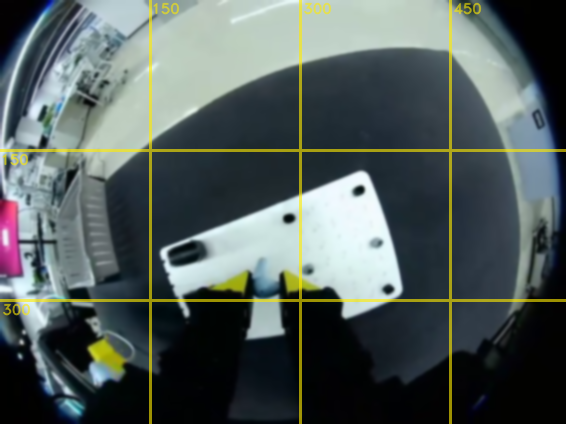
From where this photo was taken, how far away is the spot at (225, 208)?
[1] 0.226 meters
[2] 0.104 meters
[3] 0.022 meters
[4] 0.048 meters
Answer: 1
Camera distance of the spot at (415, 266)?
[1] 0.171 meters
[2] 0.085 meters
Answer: 1
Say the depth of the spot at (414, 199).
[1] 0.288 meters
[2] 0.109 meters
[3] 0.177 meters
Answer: 3
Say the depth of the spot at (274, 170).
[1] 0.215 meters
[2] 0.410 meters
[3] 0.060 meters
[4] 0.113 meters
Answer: 1
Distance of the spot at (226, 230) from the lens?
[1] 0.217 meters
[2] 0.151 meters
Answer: 1
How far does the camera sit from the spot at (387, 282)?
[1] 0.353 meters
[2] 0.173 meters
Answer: 2
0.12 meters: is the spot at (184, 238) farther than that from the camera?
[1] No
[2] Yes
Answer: 2
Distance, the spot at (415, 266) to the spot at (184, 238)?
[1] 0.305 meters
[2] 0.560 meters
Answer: 1
